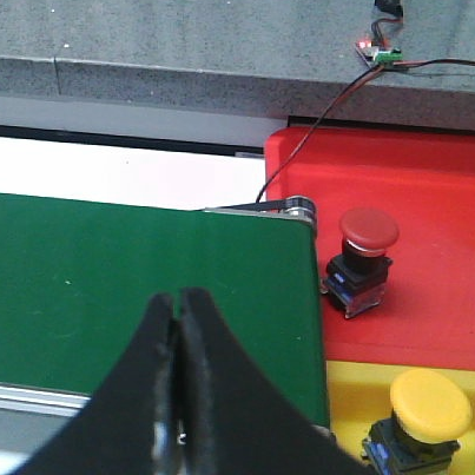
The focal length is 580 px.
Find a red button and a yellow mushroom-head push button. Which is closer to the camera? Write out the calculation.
Red button: at (369, 228), depth ≈ 38.4 cm
Yellow mushroom-head push button: at (431, 407), depth ≈ 28.3 cm
Compare the depths: 28.3 < 38.4
Closer: yellow mushroom-head push button
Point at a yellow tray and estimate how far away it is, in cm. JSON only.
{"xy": [358, 386], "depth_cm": 34.9}
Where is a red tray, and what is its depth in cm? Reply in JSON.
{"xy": [468, 301], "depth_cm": 43.2}
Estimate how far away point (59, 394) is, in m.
0.300
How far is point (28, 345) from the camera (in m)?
0.321
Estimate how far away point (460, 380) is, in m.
0.348
